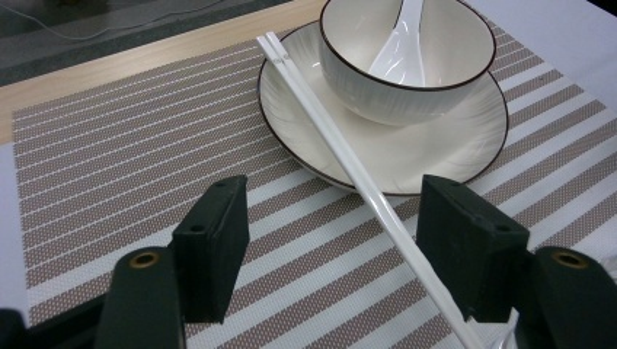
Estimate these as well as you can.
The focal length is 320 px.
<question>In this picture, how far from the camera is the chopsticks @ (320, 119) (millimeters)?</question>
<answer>Approx. 202 millimeters</answer>
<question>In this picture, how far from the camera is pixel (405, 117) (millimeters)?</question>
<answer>Approx. 197 millimeters</answer>
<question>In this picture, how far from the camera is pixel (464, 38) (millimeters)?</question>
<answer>Approx. 220 millimeters</answer>
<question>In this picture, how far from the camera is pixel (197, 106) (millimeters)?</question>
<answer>Approx. 256 millimeters</answer>
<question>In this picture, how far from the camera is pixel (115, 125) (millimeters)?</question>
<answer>Approx. 242 millimeters</answer>
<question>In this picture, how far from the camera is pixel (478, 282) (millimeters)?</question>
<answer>Approx. 73 millimeters</answer>
